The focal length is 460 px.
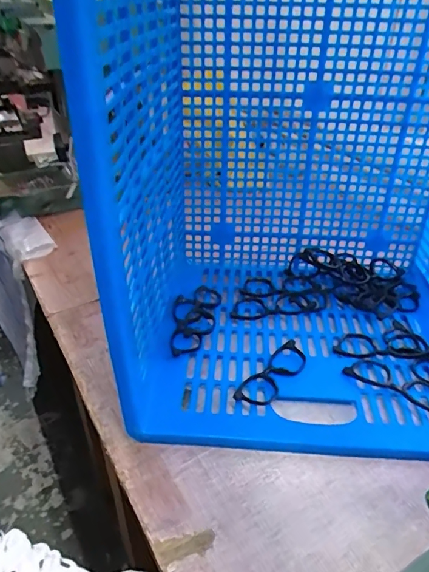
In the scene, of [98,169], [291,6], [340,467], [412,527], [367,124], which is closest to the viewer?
[98,169]

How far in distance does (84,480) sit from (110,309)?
39.31 inches

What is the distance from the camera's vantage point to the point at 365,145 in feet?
2.380

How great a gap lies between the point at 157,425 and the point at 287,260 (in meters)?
0.411

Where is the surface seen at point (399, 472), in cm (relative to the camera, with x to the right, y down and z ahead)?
(21.5, 21.7, 53.0)

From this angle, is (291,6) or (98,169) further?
(291,6)

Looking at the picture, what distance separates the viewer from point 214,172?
2.490ft

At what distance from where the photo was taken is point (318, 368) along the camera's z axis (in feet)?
2.126

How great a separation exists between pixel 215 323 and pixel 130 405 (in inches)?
8.66

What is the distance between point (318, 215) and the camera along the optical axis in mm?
794

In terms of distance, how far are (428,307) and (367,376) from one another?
0.208m

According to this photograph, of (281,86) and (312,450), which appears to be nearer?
(312,450)

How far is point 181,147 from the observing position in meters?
0.709

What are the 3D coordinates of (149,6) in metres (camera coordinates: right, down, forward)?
(-0.073, -0.313, 0.508)

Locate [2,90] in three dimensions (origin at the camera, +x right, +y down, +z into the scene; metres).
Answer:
(-0.468, -0.431, 1.006)

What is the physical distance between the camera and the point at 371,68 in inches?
26.08

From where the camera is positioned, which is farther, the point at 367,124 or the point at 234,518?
the point at 367,124

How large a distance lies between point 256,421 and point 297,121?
45.8 centimetres

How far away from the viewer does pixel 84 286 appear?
84.7 centimetres

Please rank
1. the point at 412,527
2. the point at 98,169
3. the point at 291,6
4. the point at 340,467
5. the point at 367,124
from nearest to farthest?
the point at 98,169
the point at 412,527
the point at 340,467
the point at 291,6
the point at 367,124

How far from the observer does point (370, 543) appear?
1.516 ft

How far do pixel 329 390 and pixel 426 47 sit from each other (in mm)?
503

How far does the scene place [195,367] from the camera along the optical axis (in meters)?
0.648
